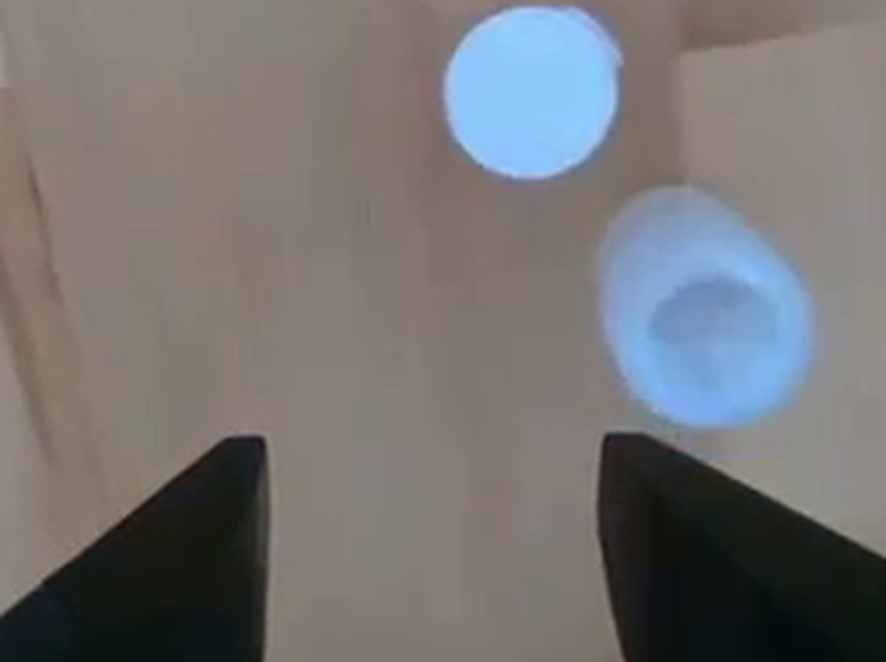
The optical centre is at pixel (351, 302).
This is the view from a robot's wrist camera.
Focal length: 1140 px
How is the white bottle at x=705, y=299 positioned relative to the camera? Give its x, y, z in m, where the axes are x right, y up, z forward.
(0.055, -0.002, 0.174)

